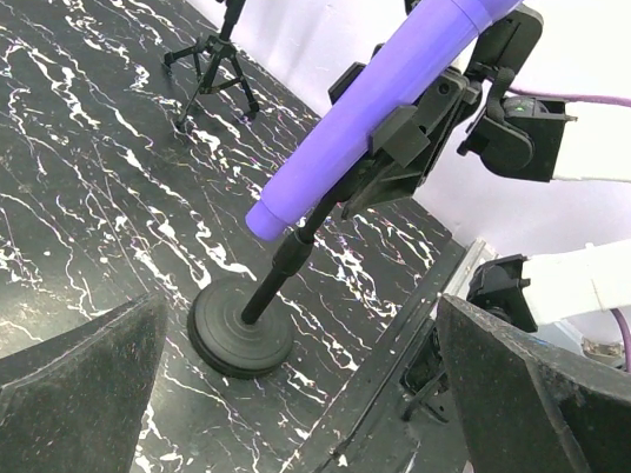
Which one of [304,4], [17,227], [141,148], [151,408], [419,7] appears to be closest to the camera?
[419,7]

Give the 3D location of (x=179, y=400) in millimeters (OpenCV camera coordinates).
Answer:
(-117, 141, 389)

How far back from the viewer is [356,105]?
263 mm

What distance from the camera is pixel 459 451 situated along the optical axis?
19.69 inches

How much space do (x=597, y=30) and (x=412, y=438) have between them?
22.42 inches

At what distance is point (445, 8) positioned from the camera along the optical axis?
238 millimetres

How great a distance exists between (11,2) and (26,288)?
46.6 centimetres

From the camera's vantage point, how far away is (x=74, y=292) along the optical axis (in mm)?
406

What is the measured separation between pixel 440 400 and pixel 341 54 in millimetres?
574

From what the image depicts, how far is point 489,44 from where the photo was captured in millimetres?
374

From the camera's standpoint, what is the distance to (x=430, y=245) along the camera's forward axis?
2.423ft

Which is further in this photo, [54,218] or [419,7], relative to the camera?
[54,218]

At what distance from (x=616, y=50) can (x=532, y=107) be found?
325 mm

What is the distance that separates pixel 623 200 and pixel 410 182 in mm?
486

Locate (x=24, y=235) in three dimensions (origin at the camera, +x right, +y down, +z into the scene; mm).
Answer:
(-269, -1, 417)

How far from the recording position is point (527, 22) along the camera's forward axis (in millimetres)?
365

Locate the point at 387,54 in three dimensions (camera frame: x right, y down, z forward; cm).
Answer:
(3.9, -9.9, 25.4)

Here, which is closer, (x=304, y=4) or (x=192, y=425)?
(x=192, y=425)

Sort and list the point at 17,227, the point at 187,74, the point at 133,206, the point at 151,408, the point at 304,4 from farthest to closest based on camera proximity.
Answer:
the point at 304,4 > the point at 187,74 > the point at 133,206 > the point at 17,227 > the point at 151,408

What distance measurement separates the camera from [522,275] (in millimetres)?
485

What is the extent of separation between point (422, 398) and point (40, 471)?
1.580ft

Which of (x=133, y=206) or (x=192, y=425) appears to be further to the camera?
(x=133, y=206)

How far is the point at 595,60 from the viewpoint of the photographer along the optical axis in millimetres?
627
